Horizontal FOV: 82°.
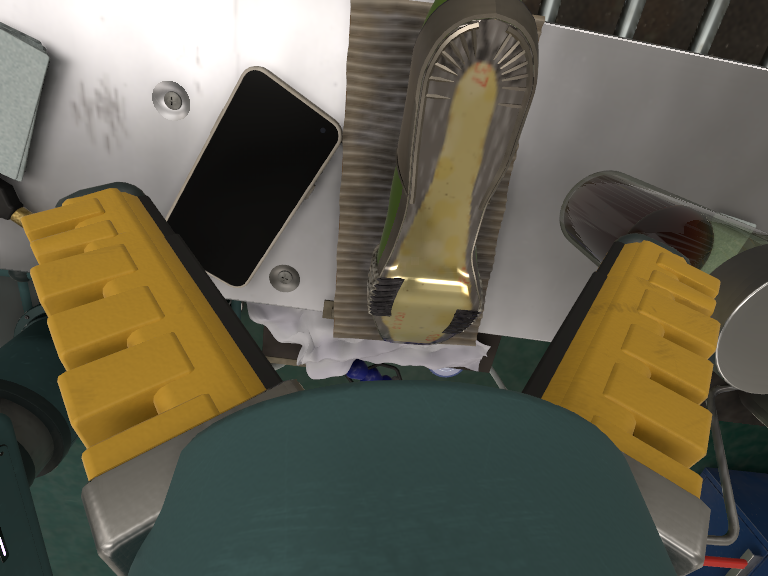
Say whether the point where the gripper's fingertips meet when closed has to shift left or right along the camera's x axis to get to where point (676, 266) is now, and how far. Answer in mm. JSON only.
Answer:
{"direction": "right", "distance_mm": 67}

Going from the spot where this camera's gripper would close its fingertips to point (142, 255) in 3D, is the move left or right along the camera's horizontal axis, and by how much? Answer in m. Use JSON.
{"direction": "left", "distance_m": 0.045}

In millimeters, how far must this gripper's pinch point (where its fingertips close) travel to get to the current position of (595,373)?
60

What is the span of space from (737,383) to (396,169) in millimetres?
203

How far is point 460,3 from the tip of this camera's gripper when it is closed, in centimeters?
14.8

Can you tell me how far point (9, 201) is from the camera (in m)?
0.324

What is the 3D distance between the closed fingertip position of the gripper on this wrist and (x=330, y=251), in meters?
0.249

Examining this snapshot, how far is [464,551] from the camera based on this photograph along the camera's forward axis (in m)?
0.035

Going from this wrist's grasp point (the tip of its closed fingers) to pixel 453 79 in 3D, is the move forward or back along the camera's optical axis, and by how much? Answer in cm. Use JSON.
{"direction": "forward", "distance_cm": 9.4}

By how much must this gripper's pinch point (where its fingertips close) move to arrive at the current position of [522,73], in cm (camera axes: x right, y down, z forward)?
(6.5, -9.4, 9.2)

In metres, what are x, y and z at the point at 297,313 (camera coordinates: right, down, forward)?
(-0.084, 0.025, 0.430)

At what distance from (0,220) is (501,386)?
727 mm

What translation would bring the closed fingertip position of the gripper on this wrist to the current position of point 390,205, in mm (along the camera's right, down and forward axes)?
(3, -43, 157)

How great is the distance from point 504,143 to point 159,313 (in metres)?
0.206

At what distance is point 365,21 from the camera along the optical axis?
0.943ft

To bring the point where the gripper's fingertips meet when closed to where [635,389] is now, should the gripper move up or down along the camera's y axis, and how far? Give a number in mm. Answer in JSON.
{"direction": "down", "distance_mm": 25}

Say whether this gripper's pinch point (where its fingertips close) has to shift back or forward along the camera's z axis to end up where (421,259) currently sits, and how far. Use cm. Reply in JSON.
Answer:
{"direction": "forward", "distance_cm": 15.8}

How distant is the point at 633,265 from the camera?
0.329ft

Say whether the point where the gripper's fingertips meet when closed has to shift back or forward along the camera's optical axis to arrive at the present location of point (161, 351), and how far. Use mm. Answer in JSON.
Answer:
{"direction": "back", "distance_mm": 52}

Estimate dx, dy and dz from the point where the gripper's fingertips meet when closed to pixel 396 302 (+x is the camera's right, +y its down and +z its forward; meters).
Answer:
(0.008, 0.018, 0.182)
